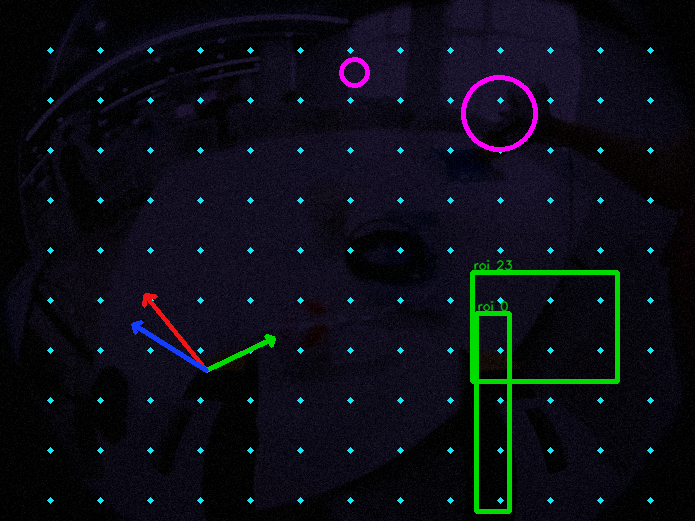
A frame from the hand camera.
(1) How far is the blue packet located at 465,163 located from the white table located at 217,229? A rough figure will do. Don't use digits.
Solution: Forty-six centimetres.
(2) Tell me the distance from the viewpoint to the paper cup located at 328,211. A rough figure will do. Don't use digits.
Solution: Thirty centimetres.
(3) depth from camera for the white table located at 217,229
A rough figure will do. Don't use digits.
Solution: Thirty-seven centimetres.
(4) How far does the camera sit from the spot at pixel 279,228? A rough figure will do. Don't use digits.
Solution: Thirty-eight centimetres.
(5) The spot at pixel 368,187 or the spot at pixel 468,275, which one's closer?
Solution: The spot at pixel 468,275.
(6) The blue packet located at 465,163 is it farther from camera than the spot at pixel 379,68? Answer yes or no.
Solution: No.
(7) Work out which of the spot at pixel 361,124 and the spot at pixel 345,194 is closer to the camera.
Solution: The spot at pixel 345,194.
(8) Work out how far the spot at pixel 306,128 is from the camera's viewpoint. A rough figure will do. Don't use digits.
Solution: Three hundred nineteen centimetres.
